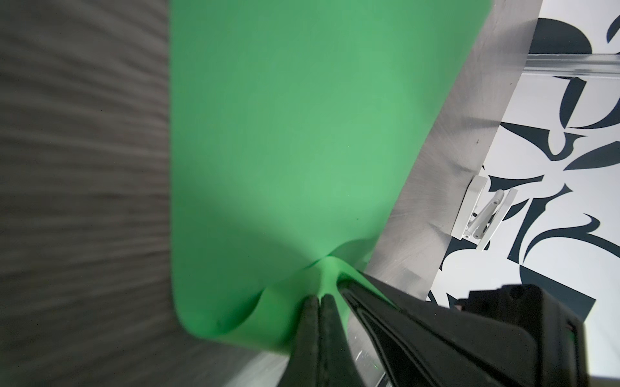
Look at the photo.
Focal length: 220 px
Tell me whether the green paper at column 278, row 65 is above or below the gripper axis in the wrist view, and how far. up 8.8 centimeters
I'd like the distance from the camera to the green paper at column 278, row 65. 4.6 centimeters
